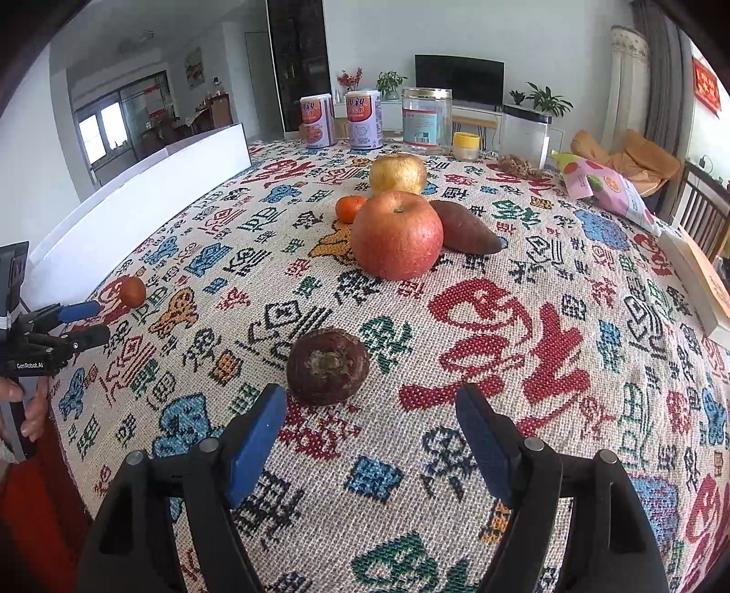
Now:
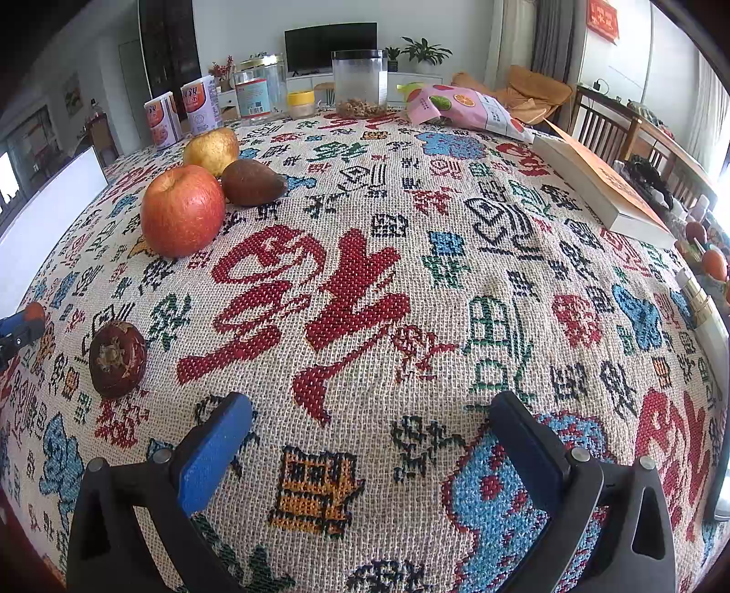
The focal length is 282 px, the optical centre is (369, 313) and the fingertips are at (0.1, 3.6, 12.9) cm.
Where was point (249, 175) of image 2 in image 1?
[467, 224]
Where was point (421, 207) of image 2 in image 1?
[596, 297]
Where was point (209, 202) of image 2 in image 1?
[438, 240]
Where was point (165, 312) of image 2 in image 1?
[380, 333]
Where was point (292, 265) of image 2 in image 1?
[507, 324]
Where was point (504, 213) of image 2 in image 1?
[647, 314]
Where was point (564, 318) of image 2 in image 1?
[671, 410]
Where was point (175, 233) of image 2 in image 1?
[402, 260]
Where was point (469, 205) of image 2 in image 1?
[626, 303]
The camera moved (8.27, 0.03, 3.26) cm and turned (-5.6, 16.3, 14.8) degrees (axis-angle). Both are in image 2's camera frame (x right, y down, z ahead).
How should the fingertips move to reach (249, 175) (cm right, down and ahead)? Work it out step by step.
In image 1: (467, 224)
Lens distortion: too large to triangulate
Depth ≈ 17.4 cm
Right of the camera ≈ -8.8 cm
Down from the camera ≈ -10.1 cm
Offset = (right, down, depth) − fingertips = (-8.8, -10.1, 17.4) − (0.1, 3.6, 12.9) = (-8.9, -13.7, 4.5) cm
Between the fingers? no
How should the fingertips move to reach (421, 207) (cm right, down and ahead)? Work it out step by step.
In image 1: (596, 297)
Lens distortion: too large to triangulate
Depth ≈ 18.1 cm
Right of the camera ≈ 3.6 cm
Down from the camera ≈ -7.3 cm
Offset = (right, down, depth) − fingertips = (3.6, -7.3, 18.1) − (0.1, 3.6, 12.9) = (3.5, -10.9, 5.2) cm
Between the fingers? no
